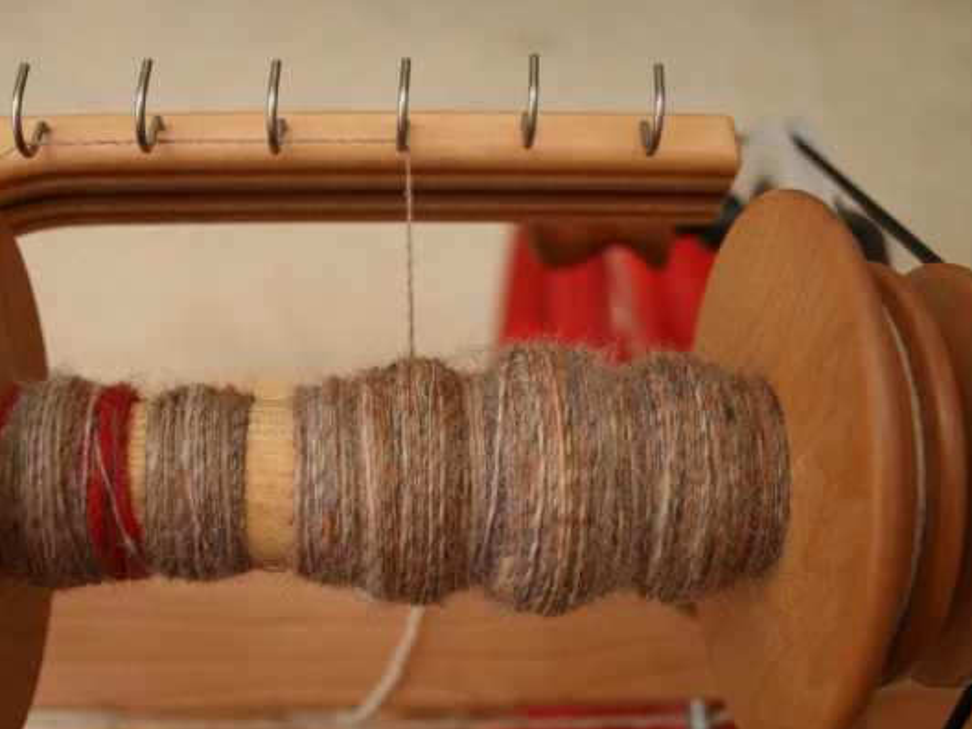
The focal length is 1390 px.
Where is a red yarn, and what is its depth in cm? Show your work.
Pixel: (118, 474)
Endpoints: (111, 387), (116, 578)
Size in pixels = √((116 - 111)² + (578 - 387)²) = 191 px
True size ≈ 2.8 cm
Distance = focal length · true size / size in pixels = 1390 · 2.8 / 191 = 20.4 cm
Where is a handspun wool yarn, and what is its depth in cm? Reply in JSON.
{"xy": [411, 481], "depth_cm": 19.9}
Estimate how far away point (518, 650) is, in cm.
28.4
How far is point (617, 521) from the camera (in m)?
0.20
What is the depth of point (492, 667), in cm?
28.4
